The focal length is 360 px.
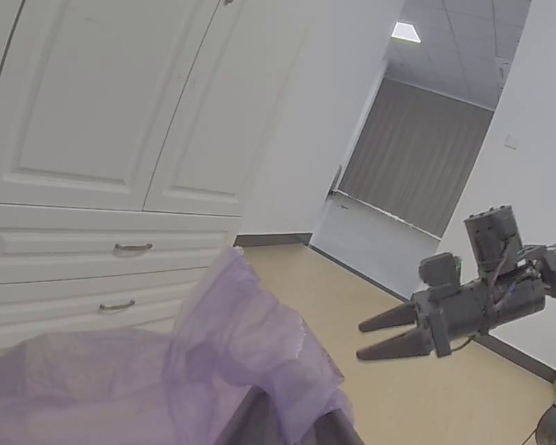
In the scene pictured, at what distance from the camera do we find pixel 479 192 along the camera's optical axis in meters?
2.148

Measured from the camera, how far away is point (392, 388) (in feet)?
4.386

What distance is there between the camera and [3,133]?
0.536m

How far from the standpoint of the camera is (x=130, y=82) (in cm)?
68.9

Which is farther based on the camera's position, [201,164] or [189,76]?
[201,164]

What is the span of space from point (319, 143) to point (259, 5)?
164.0 centimetres

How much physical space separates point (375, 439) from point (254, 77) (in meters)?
1.162

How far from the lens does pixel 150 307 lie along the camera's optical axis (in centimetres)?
104.7

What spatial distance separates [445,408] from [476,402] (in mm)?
237

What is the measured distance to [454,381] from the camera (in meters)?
1.543

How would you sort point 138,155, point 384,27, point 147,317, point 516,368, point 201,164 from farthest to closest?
point 384,27 → point 516,368 → point 147,317 → point 201,164 → point 138,155

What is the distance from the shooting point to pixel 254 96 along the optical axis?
987 millimetres

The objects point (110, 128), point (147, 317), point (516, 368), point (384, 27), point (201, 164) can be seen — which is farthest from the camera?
point (384, 27)

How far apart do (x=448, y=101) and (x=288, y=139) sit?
489.5 cm

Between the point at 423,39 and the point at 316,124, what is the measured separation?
11.618 feet

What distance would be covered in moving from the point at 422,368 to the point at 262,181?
1.353 meters

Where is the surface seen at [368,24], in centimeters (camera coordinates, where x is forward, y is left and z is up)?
(223.0, -62.4, 137.4)

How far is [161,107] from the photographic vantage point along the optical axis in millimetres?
777

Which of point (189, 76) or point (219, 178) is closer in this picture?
point (189, 76)

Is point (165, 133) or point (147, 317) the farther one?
point (147, 317)

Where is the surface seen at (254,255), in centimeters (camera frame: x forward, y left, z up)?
(226.4, 14.7, -21.0)

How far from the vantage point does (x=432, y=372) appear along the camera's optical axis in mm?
1561

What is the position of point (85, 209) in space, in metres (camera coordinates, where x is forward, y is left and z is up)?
(0.740, 0.427, 0.026)
